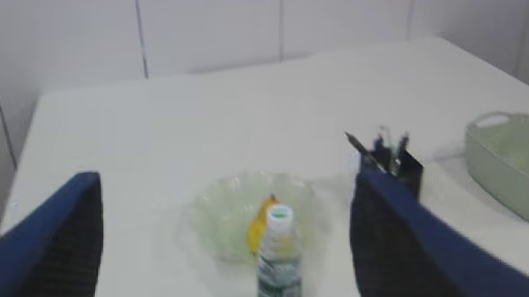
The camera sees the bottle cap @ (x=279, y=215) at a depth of 62 cm.
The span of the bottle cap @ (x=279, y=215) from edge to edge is 3 cm.
